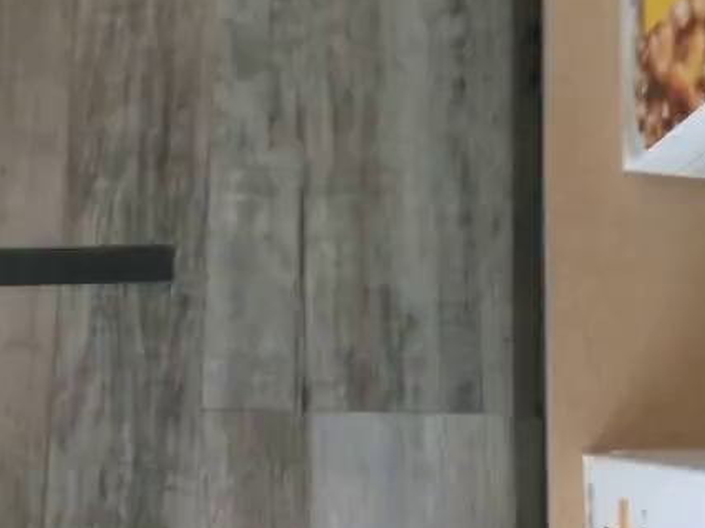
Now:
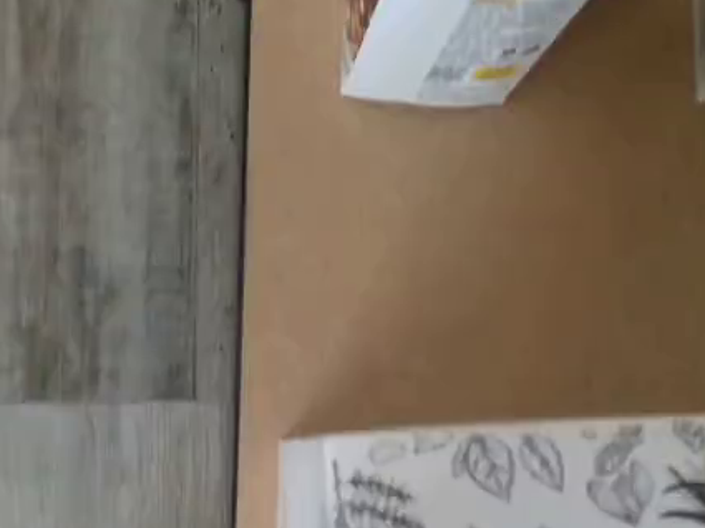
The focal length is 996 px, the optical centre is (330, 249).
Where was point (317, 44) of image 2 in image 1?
[602, 127]
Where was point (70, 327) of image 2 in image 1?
[380, 352]
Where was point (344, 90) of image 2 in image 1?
[627, 166]
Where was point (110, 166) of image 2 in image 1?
[406, 219]
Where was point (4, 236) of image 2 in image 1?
[325, 277]
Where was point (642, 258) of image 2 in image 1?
out of view
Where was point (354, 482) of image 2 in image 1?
out of view
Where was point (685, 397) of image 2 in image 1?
out of view
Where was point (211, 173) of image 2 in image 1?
[489, 223]
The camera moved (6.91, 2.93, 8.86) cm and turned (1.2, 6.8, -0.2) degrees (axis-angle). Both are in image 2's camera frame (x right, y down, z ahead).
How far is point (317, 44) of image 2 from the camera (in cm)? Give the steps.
Same point in image 1: (602, 127)
Lens distortion: small
Corrected for the turn = (602, 127) rotated by (-1.2, -6.8, 0.2) degrees = (478, 152)
Parallax in x = 478 − 317 = 161 px
Pixels from centre = 478 − 330 = 148 px
Depth = (focal length × move right − pixels from centre × move ahead) ÷ parallax = (996 × 6.91 − 148 × 8.86) ÷ 161 = (6882.36 − 1311.28) ÷ 161 = 5571.08 ÷ 161 = 34.6 cm
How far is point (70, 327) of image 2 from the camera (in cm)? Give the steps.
Same point in image 1: (380, 352)
Lens distortion: small
Corrected for the turn = (380, 352) rotated by (-1.2, -6.8, 0.2) degrees = (261, 373)
Parallax in x = 261 − 70 = 191 px
Pixels from centre = 261 − 330 = -69 px
Depth = (focal length × move right − pixels from centre × move ahead) ÷ parallax = (996 × 6.91 − (-69) × 8.86) ÷ 191 = (6882.36 − (-611.34)) ÷ 191 = 7493.7 ÷ 191 = 39.2 cm
